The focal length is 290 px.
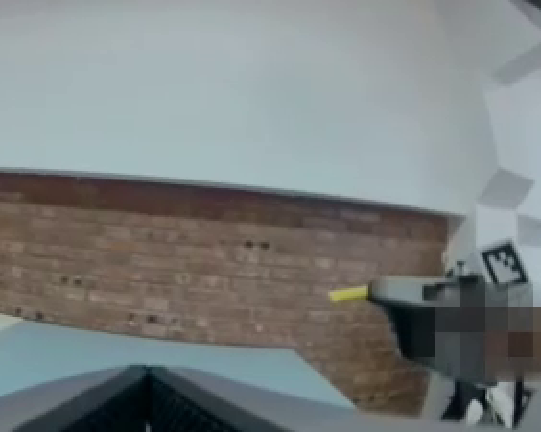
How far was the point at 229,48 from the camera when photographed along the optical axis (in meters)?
1.209

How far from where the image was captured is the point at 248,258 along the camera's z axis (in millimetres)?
1269

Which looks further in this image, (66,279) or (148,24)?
(148,24)

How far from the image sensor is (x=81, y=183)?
1.049m

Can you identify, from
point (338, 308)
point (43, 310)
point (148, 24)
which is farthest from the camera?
point (338, 308)

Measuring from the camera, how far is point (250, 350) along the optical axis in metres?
1.181

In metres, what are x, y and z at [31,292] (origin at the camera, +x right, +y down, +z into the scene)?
(-0.983, 0.336, 0.918)

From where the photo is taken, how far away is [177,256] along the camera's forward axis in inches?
45.77

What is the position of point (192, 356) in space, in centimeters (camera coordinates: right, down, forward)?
(-26.1, 53.2, 100.9)

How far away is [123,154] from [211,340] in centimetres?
86.1

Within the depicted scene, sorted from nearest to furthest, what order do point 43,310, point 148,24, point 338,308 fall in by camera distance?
1. point 43,310
2. point 148,24
3. point 338,308

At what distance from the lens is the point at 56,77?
3.081 ft

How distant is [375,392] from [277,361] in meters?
0.709

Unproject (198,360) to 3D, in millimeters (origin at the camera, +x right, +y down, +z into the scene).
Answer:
(-232, 530, 982)

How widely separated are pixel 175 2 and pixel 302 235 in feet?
3.996

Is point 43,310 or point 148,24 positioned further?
point 148,24

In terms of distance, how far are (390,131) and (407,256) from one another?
0.613 meters

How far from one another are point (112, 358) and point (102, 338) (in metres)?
0.194

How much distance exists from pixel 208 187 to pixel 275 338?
0.729 metres

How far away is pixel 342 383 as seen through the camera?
1375 mm

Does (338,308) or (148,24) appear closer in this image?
(148,24)

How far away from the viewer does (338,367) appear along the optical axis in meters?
1.373

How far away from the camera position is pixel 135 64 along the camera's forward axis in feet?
3.483
